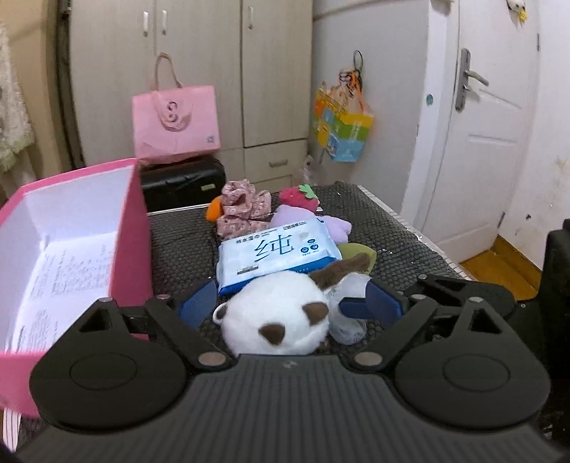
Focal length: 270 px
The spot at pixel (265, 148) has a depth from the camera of 48.0 inches.
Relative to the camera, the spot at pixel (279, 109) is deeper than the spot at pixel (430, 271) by 33.2 inches.
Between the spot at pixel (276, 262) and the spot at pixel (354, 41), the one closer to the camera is the spot at pixel (276, 262).
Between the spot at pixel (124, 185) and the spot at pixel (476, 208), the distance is 52.3 inches.
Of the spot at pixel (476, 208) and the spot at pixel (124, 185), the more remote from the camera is the spot at pixel (476, 208).
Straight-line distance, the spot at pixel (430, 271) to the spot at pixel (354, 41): 36.5 inches.
